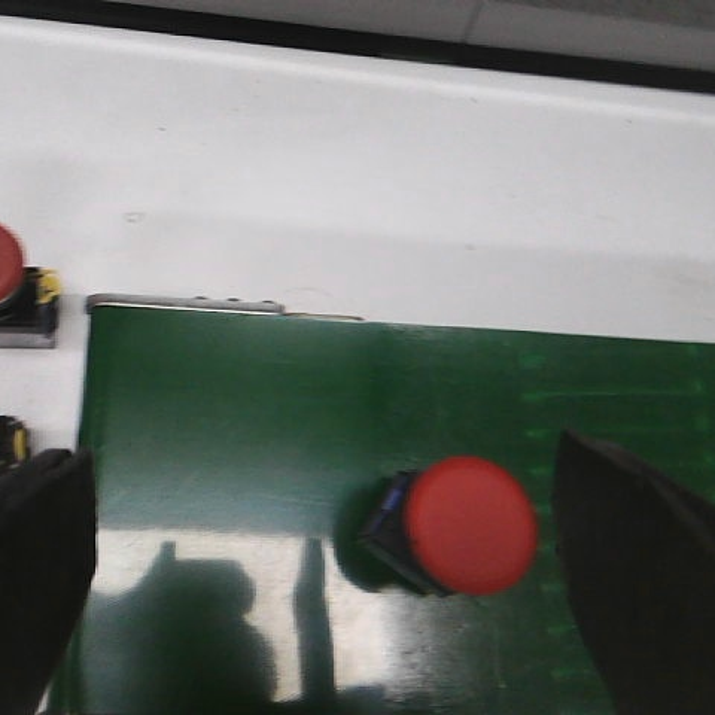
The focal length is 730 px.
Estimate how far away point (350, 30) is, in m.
0.43
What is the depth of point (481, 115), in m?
0.43
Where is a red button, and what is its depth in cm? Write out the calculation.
Position in the image: (468, 513)
Endpoints: (411, 545), (531, 505)
Size in pixels = √((531 - 411)² + (545 - 505)²) = 126 px
Actual size ≈ 3.6 cm
Depth = focal length · actual size / size in pixels = 730 · 3.6 / 126 = 20.9 cm
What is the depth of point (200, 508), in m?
0.27
